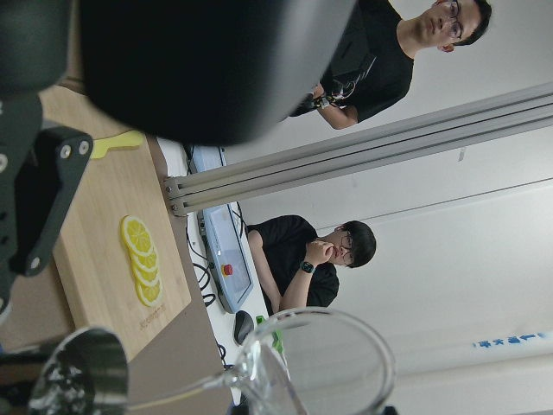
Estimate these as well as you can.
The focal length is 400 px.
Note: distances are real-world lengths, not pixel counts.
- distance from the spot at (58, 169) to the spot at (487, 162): 263 cm
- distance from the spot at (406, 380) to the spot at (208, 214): 191 cm
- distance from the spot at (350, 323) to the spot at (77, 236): 37 cm
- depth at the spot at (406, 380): 237 cm
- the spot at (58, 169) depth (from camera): 14 cm
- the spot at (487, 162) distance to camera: 239 cm
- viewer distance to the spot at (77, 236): 43 cm
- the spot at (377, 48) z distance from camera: 157 cm
